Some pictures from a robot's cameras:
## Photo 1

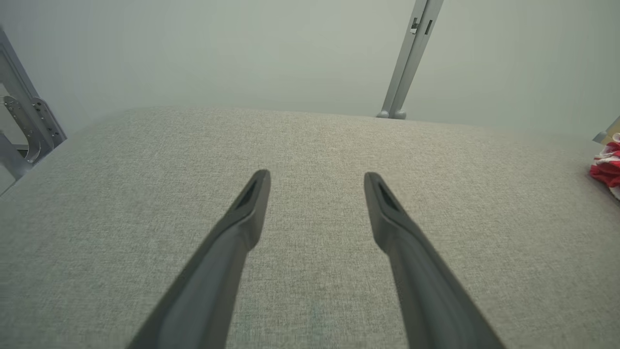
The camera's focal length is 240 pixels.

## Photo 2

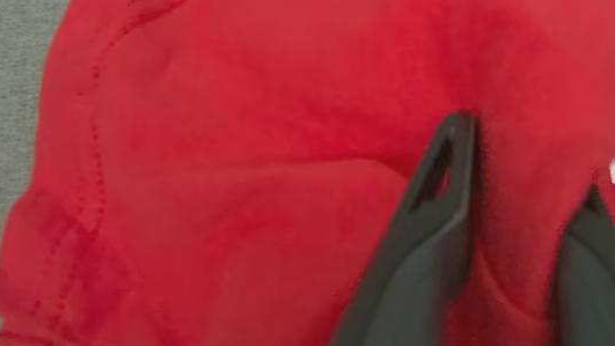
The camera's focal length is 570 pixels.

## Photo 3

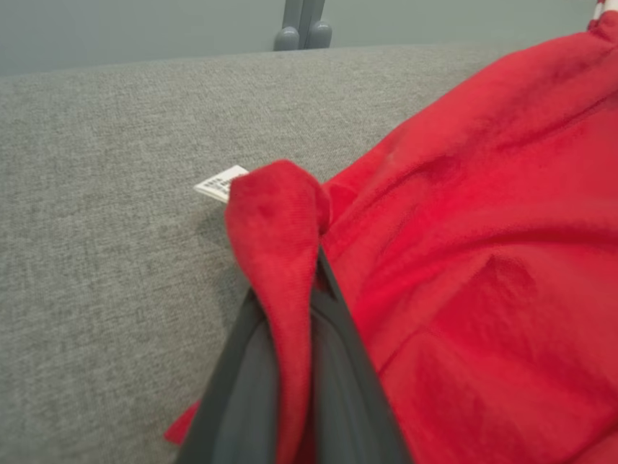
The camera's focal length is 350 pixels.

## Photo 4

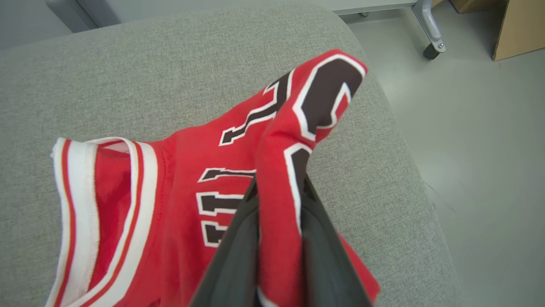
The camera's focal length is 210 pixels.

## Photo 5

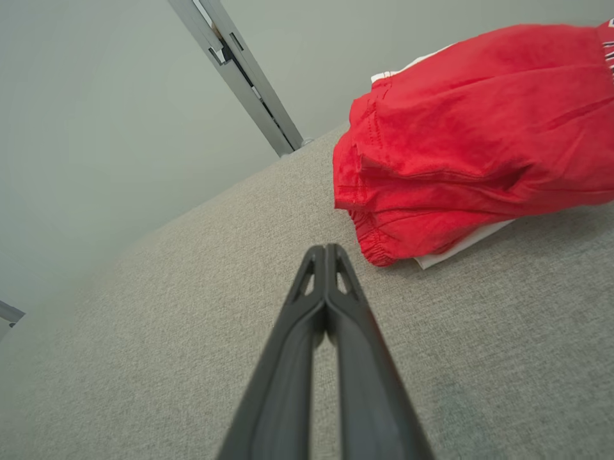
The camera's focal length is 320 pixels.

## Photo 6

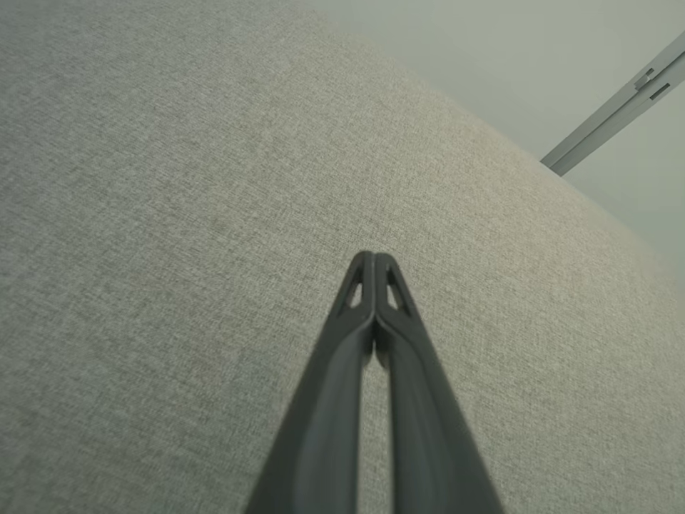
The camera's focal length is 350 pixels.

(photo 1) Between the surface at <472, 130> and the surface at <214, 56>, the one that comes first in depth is the surface at <472, 130>.
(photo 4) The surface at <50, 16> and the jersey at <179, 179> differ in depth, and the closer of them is the jersey at <179, 179>.
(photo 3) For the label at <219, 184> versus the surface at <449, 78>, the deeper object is the surface at <449, 78>.
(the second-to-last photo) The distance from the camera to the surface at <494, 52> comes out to 6.9 inches.
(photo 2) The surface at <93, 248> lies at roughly 7.0 inches from the camera.
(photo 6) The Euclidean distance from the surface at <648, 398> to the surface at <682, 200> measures 27.9 inches.
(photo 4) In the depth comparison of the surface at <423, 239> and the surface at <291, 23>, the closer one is the surface at <423, 239>.
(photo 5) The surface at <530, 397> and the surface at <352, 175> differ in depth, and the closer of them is the surface at <530, 397>.
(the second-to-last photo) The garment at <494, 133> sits 5.7 inches from the camera.
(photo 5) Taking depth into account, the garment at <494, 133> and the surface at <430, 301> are 3.9 inches apart.
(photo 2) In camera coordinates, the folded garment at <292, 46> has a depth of 5.8 inches.
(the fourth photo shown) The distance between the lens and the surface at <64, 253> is 5.8 inches.
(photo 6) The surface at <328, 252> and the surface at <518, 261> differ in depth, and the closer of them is the surface at <328, 252>.
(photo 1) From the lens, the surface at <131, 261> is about 6.8 inches away.
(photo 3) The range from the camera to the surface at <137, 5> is 14.8 inches.
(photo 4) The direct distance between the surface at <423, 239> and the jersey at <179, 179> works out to 8.8 inches.
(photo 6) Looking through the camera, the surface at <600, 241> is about 13.0 inches away.
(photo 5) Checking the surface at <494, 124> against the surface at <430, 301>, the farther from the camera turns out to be the surface at <430, 301>.
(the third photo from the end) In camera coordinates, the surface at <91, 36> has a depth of 8.7 inches.
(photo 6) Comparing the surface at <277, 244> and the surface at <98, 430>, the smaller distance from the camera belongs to the surface at <98, 430>.
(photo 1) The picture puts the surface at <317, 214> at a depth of 8.9 inches.
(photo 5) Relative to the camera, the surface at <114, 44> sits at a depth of 16.8 inches.
